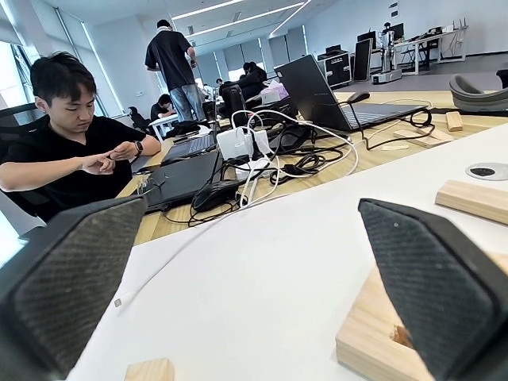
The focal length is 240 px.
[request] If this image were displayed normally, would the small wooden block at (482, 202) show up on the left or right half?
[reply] right
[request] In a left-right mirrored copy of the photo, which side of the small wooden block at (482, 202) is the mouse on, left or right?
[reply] right
